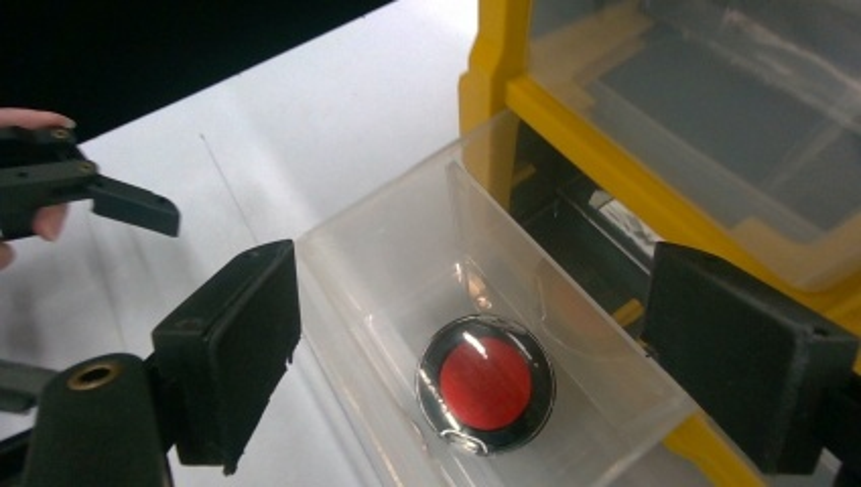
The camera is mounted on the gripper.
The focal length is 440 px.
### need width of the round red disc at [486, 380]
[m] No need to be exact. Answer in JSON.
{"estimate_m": 0.04}

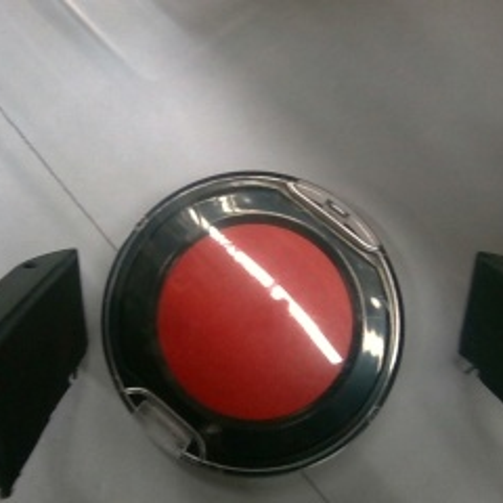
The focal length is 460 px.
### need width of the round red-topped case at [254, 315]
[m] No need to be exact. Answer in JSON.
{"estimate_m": 0.06}

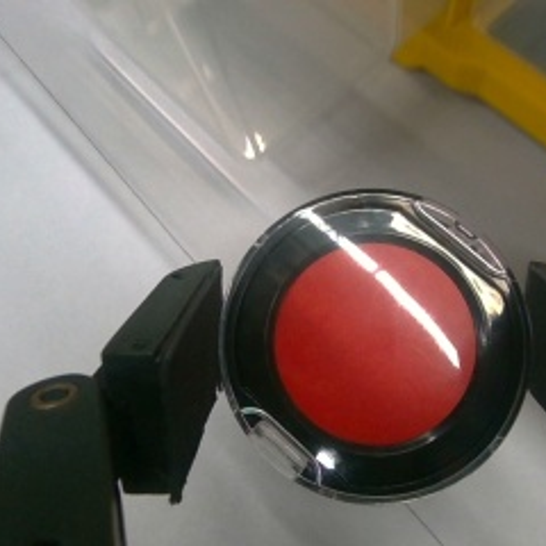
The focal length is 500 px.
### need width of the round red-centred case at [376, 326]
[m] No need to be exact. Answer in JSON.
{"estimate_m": 0.05}

